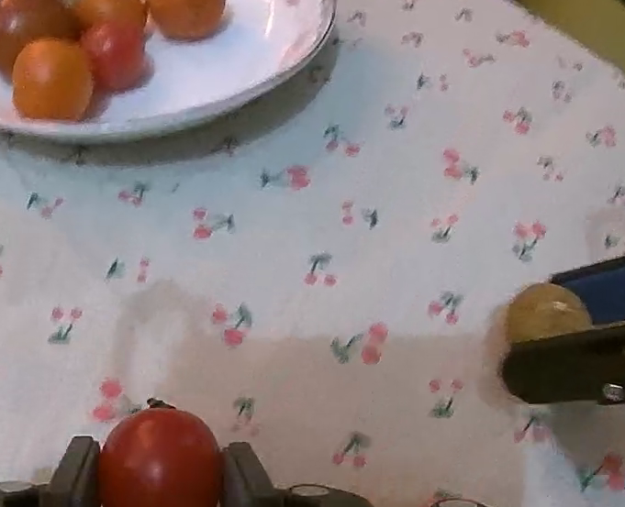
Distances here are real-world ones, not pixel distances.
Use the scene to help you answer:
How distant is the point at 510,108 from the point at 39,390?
0.223 metres

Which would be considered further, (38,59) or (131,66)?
(131,66)

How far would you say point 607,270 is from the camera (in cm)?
18.6

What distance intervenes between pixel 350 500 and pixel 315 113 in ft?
0.653

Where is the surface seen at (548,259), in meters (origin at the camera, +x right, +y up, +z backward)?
(0.086, -0.001, -0.238)

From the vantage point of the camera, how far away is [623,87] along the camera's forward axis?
31.2 centimetres

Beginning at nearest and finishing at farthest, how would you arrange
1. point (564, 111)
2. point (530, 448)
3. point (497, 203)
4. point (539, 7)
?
point (530, 448) < point (497, 203) < point (564, 111) < point (539, 7)

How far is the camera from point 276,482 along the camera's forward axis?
0.585 feet

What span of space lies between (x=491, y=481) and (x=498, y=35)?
0.228 metres

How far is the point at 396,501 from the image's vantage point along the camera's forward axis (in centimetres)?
17.9

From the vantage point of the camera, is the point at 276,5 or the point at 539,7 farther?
the point at 539,7

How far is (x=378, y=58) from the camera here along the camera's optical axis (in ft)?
0.992

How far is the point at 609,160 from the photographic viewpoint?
0.275 meters

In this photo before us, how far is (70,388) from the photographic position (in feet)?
0.621

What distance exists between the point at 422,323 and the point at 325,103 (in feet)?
0.356

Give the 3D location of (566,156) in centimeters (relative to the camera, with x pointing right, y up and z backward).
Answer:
(10.9, 4.1, -27.4)

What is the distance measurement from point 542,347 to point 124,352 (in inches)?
4.77

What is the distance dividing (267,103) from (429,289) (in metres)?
0.106

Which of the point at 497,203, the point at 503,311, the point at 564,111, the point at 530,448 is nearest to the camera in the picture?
the point at 530,448

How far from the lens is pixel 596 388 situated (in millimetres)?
155

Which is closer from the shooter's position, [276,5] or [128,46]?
[128,46]

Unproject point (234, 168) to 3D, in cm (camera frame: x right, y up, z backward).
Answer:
(-2.9, 3.2, -25.3)

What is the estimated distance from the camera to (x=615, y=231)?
250 millimetres
